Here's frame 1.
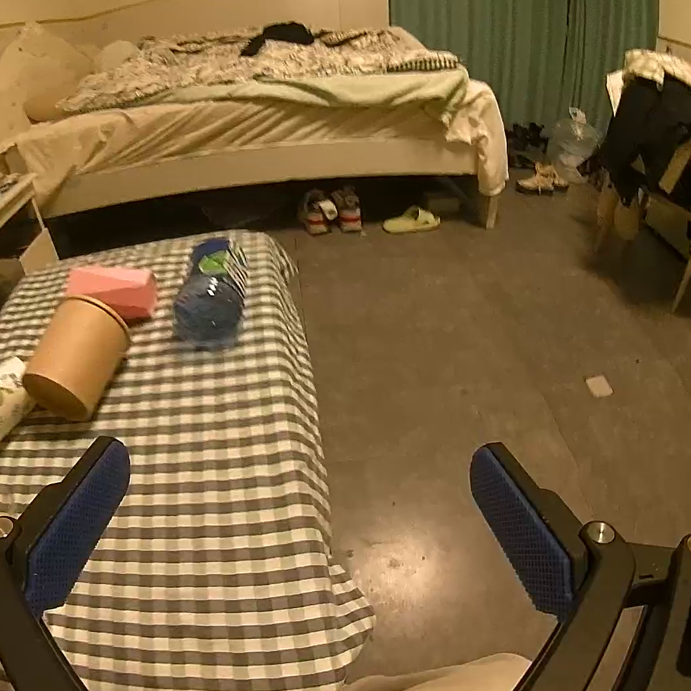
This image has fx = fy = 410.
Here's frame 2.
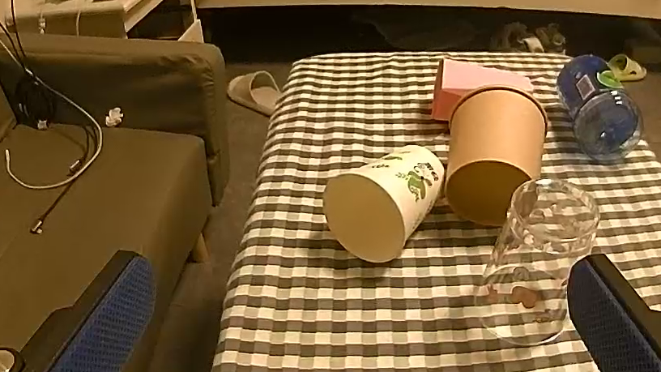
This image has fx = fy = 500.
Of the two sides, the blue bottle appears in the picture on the right.
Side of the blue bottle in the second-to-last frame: left.
